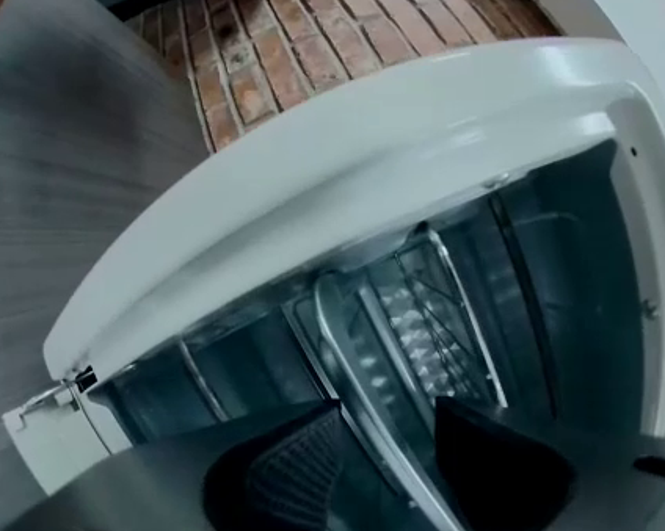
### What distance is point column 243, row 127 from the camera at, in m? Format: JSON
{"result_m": 0.344}

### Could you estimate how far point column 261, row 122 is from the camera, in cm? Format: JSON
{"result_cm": 33.9}

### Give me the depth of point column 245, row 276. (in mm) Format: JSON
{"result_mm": 58}

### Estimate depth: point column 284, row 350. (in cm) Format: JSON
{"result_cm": 29.1}

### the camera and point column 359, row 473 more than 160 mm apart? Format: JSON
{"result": true}

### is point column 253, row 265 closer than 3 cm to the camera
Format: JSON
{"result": false}

